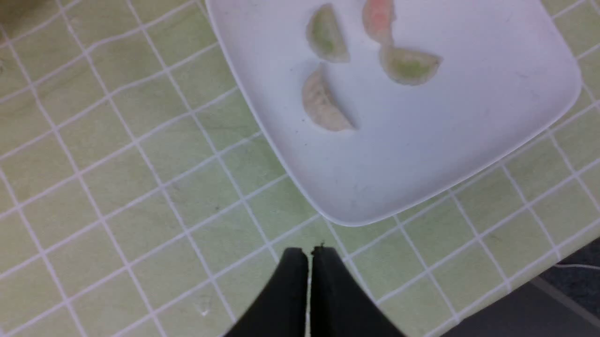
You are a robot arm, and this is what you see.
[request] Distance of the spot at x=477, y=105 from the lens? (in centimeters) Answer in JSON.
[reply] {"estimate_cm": 34.1}
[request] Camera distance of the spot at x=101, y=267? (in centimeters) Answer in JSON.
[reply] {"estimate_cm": 31.1}
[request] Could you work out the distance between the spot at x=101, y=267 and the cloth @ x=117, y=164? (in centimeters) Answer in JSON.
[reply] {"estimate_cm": 7.7}
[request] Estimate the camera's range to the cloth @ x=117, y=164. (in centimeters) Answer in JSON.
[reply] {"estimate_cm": 32.1}
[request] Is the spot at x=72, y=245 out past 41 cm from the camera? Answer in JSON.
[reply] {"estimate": false}
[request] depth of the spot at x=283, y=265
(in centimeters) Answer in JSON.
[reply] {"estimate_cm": 10.2}
